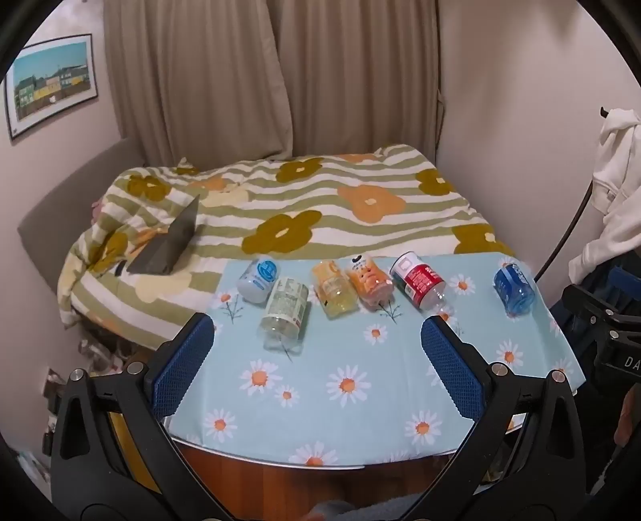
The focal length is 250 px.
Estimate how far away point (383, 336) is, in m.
0.375
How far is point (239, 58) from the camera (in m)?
1.057
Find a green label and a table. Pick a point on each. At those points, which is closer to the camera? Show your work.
Green label: pixel (285, 310), depth ≈ 35.9 cm
Table: pixel (360, 441), depth ≈ 24.6 cm
Compare the depths: 24.6 < 35.9
Closer: table
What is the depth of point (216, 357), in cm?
35.5
